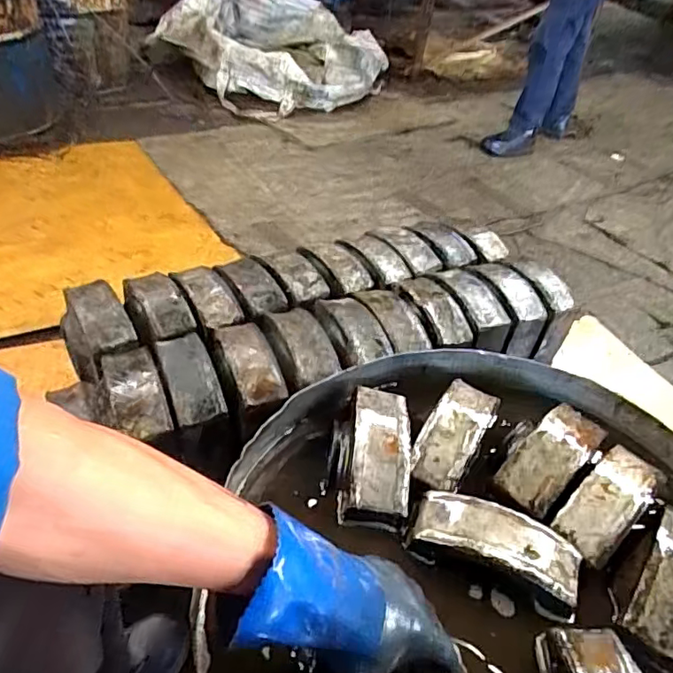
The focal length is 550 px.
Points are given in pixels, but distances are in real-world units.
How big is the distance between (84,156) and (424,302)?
1.390 meters

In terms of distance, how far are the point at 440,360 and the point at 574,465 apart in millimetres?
200

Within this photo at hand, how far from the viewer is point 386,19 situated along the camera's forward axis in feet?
7.783

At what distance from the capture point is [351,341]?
0.776m

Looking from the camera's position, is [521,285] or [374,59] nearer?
[521,285]

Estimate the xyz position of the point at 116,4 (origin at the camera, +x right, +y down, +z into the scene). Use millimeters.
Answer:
(-708, -1067, 1781)

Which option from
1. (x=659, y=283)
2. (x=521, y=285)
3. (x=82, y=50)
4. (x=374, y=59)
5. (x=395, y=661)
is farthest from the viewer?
(x=374, y=59)

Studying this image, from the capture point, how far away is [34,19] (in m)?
1.611

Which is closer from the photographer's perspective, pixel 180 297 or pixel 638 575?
pixel 638 575

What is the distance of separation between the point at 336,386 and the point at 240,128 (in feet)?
4.978

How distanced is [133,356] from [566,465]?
0.535m

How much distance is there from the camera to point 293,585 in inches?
14.72

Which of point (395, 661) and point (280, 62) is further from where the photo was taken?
point (280, 62)

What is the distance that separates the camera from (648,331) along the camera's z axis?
1469 mm

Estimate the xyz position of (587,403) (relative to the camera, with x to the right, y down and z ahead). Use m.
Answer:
(0.319, 0.085, 0.704)

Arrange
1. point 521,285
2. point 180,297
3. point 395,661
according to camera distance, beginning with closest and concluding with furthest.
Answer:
1. point 395,661
2. point 180,297
3. point 521,285

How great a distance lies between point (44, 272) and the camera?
4.416 feet

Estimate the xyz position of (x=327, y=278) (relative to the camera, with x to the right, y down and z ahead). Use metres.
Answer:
(-0.015, -0.091, 0.869)

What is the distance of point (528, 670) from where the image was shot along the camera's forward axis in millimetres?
479

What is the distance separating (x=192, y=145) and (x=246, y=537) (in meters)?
1.689

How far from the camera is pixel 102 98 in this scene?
1.930 m

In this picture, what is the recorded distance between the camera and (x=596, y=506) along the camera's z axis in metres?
0.564

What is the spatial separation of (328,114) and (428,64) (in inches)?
30.98
